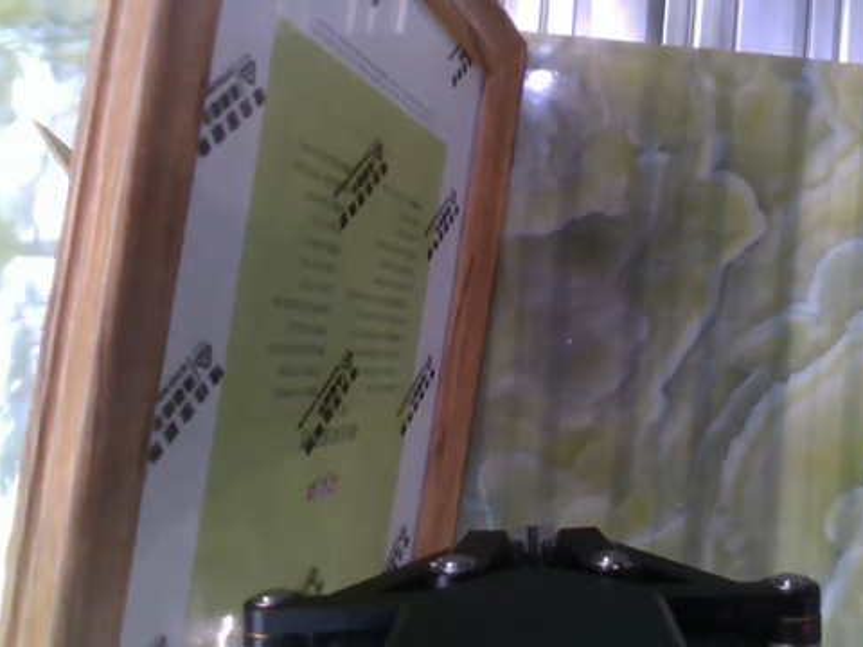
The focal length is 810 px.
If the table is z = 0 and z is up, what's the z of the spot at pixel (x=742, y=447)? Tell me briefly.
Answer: Its height is 0.0 cm.
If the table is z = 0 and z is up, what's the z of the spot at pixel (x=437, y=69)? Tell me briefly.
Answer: It's 8.4 cm up.
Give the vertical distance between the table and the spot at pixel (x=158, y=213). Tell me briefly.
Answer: Its height is 23.9 cm.
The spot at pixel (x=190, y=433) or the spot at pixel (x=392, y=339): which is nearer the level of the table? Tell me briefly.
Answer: It's the spot at pixel (x=392, y=339).
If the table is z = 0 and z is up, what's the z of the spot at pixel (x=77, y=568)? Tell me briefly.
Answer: It's 24.4 cm up.
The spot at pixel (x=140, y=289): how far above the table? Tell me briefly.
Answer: Its height is 23.9 cm.
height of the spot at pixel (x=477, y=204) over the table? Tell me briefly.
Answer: Its height is 2.4 cm.
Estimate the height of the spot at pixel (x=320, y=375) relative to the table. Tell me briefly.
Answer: Its height is 14.1 cm.
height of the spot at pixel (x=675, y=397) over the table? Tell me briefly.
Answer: Its height is 0.0 cm.
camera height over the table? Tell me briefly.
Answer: The camera is at 42.6 cm.
